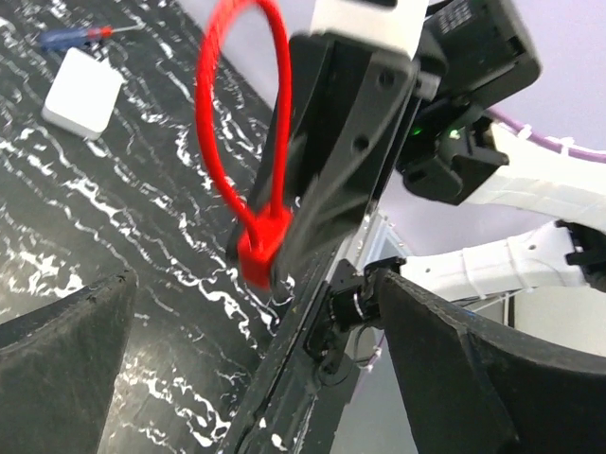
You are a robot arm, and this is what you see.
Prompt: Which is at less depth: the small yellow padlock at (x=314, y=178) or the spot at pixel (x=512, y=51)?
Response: Small yellow padlock not visible

Prompt: Need to know the nearer one: the white block at (x=84, y=93) or the spot at pixel (x=419, y=298).
Response: spot at pixel (x=419, y=298)

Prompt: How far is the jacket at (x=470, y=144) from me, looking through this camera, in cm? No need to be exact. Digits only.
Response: Not found

Prompt: If I drew a straight line from the spot at pixel (x=426, y=248) to the spot at pixel (x=532, y=317), how long would it be, in cm? No need to be exact. Digits only.
Response: 255

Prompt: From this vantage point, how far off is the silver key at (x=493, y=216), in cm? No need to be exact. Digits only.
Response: Not in this picture

Prompt: Quick one: depth of the spot at pixel (x=390, y=159), in cm? No need to be exact. Digits only.
Response: 24

